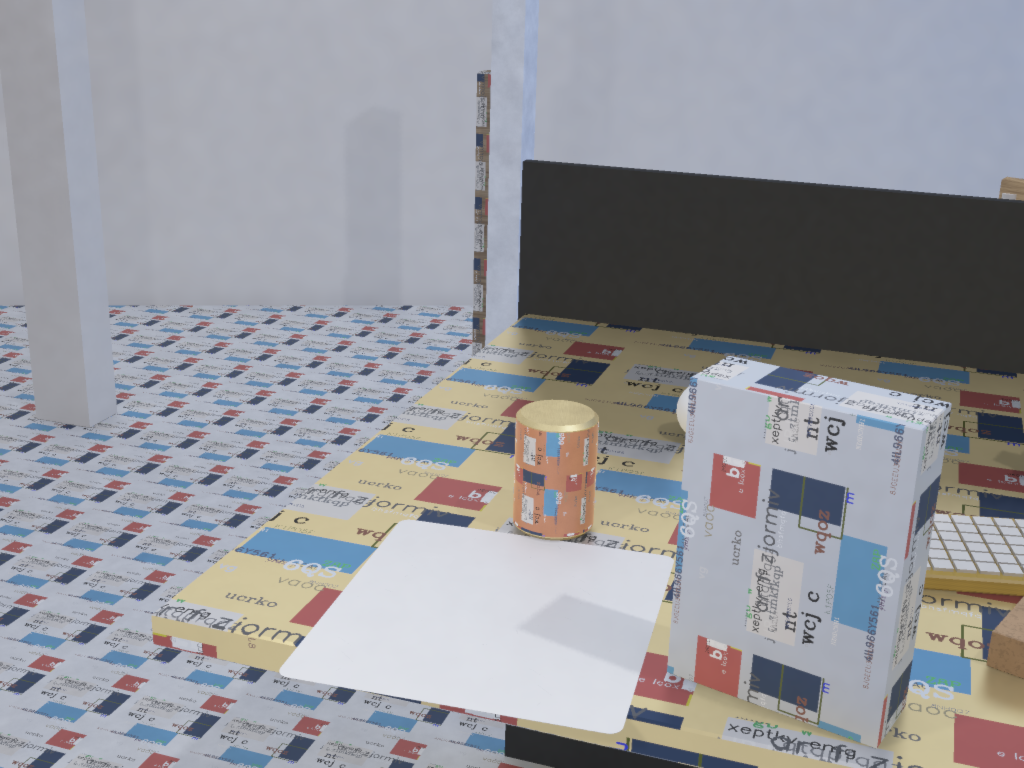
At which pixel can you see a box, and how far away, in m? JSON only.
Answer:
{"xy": [804, 542], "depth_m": 0.831}

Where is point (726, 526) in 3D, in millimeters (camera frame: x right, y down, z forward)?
(147, 98, 862)

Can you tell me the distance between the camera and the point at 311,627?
97.0cm

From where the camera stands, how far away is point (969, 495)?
124.4cm

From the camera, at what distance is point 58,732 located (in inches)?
82.46

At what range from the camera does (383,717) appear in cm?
216.1

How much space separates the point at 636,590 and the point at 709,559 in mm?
174

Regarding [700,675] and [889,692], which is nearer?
[889,692]

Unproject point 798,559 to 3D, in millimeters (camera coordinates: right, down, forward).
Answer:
(191, 117, 837)

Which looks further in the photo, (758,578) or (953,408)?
(953,408)

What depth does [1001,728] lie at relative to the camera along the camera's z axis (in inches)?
34.19

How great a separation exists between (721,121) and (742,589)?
12.577 feet

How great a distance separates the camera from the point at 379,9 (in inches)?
167.63

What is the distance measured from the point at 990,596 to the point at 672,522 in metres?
0.281

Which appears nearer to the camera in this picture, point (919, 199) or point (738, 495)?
point (738, 495)

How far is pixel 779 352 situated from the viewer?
167.1 cm

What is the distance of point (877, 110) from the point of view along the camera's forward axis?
454.0 centimetres

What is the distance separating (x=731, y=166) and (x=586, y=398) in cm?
325.8
